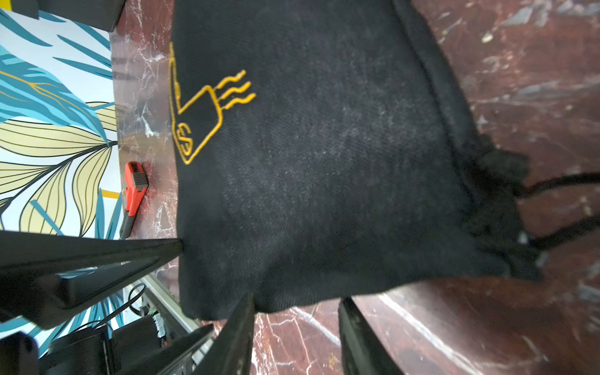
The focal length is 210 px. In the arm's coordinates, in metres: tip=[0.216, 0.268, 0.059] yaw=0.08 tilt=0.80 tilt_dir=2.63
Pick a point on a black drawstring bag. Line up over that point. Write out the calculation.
Black drawstring bag: pixel (347, 189)
Spot straight below the gripper: (295, 304)
Error right in the picture: about 0.019 m
Error up in the picture: about 0.049 m
Picture right, in the arm's axes = (cos(yaw), sin(yaw)) = (cos(0.08), sin(0.08)) = (0.997, 0.080)
Picture up, in the arm's axes = (-sin(yaw), cos(yaw)) = (-0.080, 0.997)
Move = error right * picture right + error up * picture up = 0.019 * (0.997, 0.080) + 0.049 * (-0.080, 0.997) = (0.015, 0.050) m
New position = tip + move = (0.216, 0.268) + (0.015, 0.050) = (0.231, 0.318) m
Distance to move = sqrt(0.015^2 + 0.050^2) = 0.052 m
Lined up before moving (within 0.02 m)? 0.052 >= 0.02, so no
